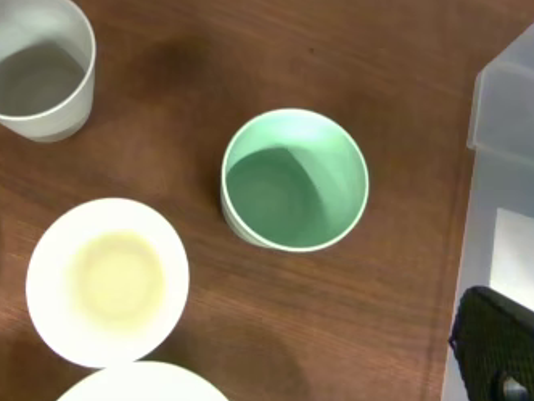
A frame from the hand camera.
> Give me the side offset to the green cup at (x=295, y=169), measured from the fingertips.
Right: 5.5 centimeters.
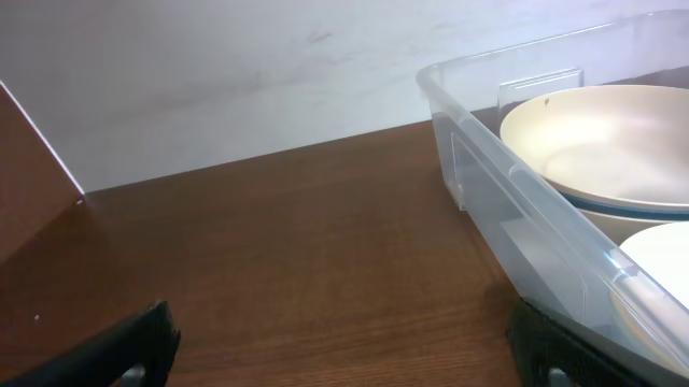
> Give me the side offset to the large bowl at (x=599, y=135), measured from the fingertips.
Right: 27.1 centimeters.
